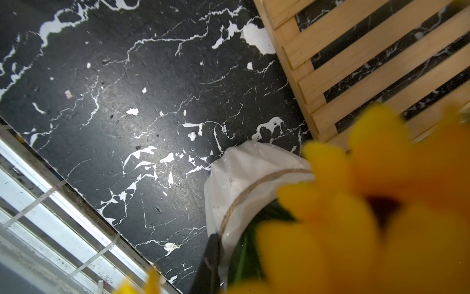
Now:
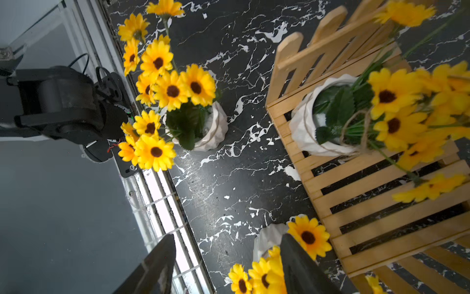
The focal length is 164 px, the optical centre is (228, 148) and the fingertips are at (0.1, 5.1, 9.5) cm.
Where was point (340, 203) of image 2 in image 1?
[341, 79]
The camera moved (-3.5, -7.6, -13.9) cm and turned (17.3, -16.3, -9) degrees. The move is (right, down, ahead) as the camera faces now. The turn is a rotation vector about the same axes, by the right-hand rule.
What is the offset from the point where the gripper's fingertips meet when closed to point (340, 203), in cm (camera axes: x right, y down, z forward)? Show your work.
In image 1: (341, 79)
Lens distortion: small
With the camera's turn undone = (341, 79) rotated by (-17.3, 16.3, 9) degrees = (425, 147)
Disparity in x = 425 - 340 = 85 px
Pixels from centre = 425 - 228 = 197 px
Depth = (focal length * move right - pixels from centre * move ahead) / disparity = (164 * (-3.5) - 197 * (-13.9)) / 85 = (-574 - (-2738.3)) / 85 = 2164.3 / 85 = 25.5 cm
Right of the camera: about 17.5 cm
Down from the camera: about 7.9 cm
From the fingertips = (right, down, depth) - fingertips = (17.5, 7.9, 25.5) - (0.1, 5.1, 9.5) = (17.4, 2.8, 16.0) cm
Between the fingers? no
